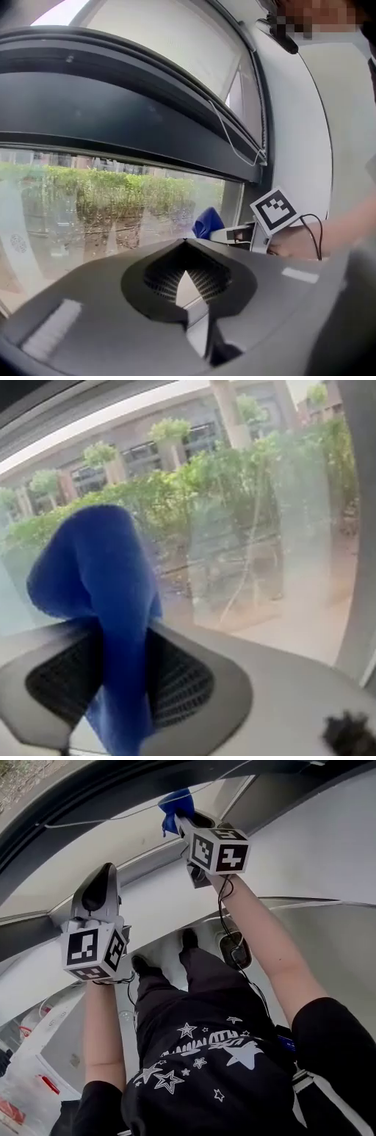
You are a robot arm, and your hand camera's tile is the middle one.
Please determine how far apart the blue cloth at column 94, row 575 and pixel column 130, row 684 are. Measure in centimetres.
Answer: 6.0 centimetres.
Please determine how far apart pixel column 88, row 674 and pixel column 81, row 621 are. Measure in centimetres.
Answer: 2.7 centimetres.
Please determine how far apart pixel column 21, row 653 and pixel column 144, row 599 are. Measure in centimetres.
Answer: 5.7 centimetres.
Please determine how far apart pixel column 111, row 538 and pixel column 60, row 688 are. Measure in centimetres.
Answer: 7.1 centimetres.
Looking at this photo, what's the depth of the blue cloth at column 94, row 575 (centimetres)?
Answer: 8.8 centimetres.
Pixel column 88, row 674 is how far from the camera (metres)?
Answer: 0.089 metres.
